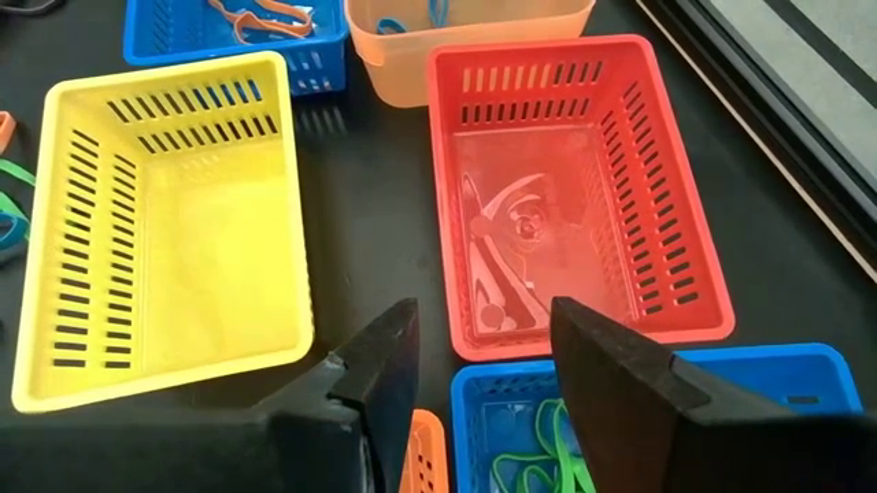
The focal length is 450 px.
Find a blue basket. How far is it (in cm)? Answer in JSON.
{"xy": [178, 32], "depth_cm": 26.3}
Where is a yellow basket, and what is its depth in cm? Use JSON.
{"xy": [169, 292], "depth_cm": 23.4}
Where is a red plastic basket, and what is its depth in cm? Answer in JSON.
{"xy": [570, 212], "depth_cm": 25.1}
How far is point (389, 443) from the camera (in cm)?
7.6
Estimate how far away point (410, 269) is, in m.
0.244
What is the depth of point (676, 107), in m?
0.280
